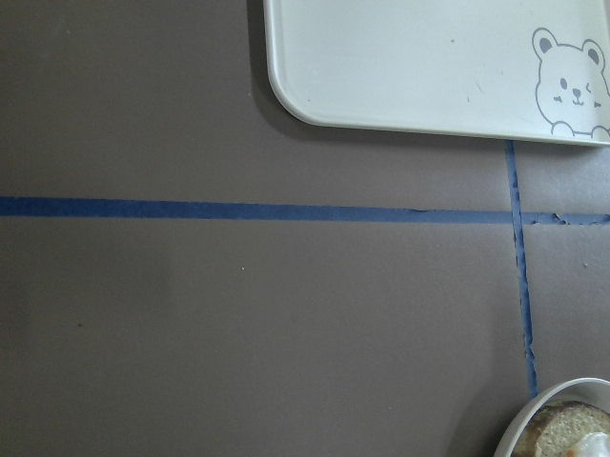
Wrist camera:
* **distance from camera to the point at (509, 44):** 38.0 centimetres.
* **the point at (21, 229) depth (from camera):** 21.9 centimetres.
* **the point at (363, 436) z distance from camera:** 28.3 centimetres.
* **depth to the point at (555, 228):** 37.9 centimetres.
